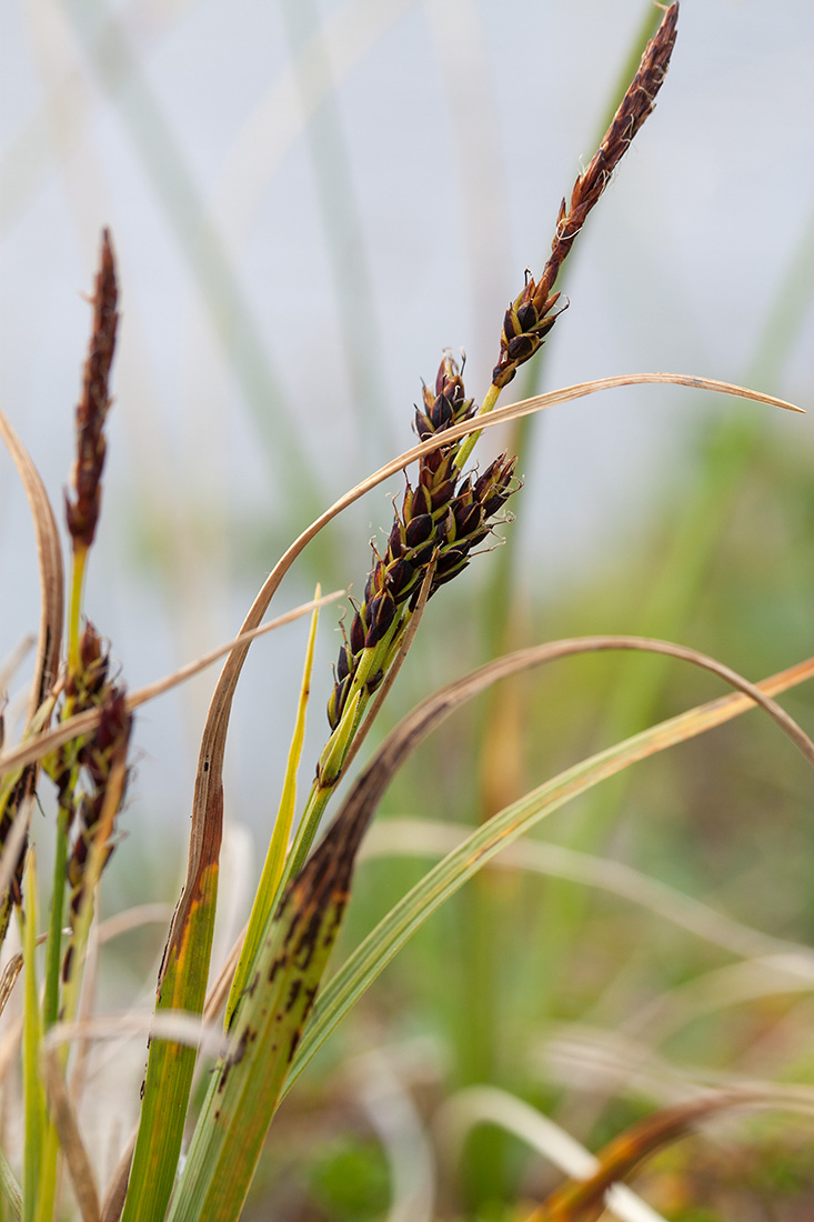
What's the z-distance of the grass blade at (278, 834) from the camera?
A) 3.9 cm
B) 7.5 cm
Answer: B
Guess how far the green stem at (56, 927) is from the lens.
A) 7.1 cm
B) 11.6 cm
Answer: A
